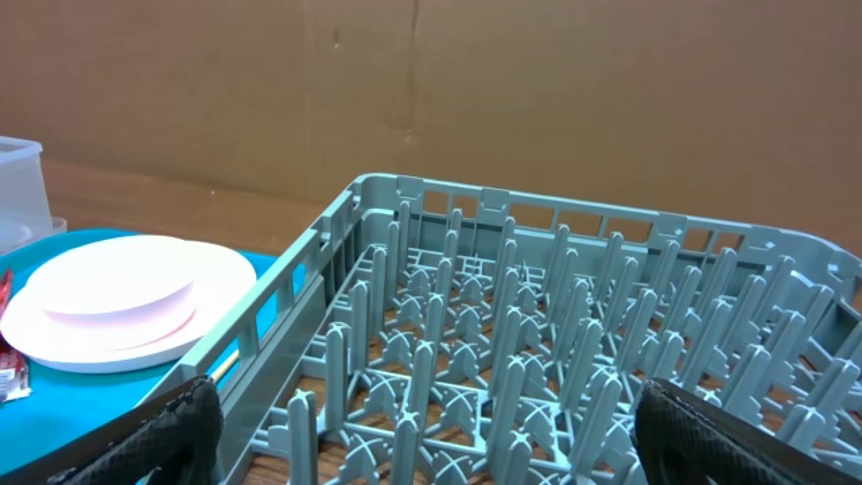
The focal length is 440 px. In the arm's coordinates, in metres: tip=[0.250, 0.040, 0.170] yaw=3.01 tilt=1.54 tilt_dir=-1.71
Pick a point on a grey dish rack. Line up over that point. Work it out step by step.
Grey dish rack: pixel (480, 359)
Spot straight below the gripper: below the image
Gap right in the image ≈ 0.059 m
Gap up in the image ≈ 0.202 m
Image right, in the arm's axes = (cos(yaw), sin(yaw)) = (cos(3.01), sin(3.01)) = (-0.991, 0.131)
Image up, in the arm's axes = (-sin(yaw), cos(yaw)) = (-0.131, -0.991)
Move = gap right × image right + gap up × image up = 0.059 × (-0.991, 0.131) + 0.202 × (-0.131, -0.991) = (-0.085, -0.192) m
New position = tip + move = (0.250, 0.040) + (-0.085, -0.192) = (0.165, -0.152) m
Length of the move = √((-0.085)² + (-0.192)²) = 0.210 m
Lined up already (within 0.02 m)? 0.210 ≥ 0.02, so no
